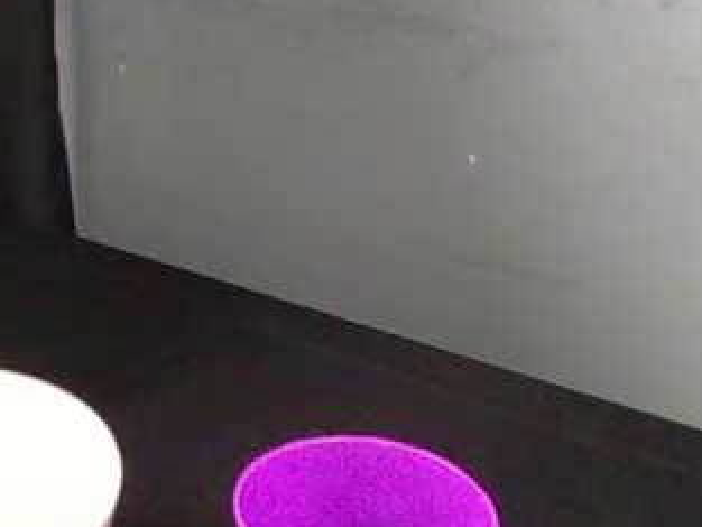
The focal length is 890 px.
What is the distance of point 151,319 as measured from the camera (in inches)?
19.68

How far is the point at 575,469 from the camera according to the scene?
0.40 m

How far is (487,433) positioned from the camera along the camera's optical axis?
417 mm

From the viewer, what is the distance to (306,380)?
0.45 metres

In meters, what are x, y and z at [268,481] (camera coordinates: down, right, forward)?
(0.058, -0.022, 0.231)

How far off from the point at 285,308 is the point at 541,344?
1.123 feet

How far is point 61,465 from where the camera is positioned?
25.4 cm

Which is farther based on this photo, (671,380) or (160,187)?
(160,187)

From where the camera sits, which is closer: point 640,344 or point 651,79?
point 651,79

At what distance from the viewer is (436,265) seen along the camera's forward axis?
2.700 ft

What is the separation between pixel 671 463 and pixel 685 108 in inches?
14.24

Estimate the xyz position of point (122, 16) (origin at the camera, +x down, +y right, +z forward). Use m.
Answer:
(-0.257, -0.240, 0.926)

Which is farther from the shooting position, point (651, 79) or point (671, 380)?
point (671, 380)

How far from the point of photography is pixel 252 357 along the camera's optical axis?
1.525 feet

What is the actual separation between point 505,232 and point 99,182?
1.572ft

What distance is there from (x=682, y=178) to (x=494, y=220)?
0.15 m

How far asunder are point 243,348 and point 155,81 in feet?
1.74

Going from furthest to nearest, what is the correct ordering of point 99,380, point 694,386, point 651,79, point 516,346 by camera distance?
1. point 516,346
2. point 694,386
3. point 651,79
4. point 99,380

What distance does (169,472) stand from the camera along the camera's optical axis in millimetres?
367

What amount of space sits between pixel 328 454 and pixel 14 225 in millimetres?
463

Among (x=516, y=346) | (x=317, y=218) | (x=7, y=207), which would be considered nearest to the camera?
(x=516, y=346)

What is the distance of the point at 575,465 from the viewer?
39.8 cm

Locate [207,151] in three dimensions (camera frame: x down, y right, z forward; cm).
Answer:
(-11.5, -14.9, 91.6)
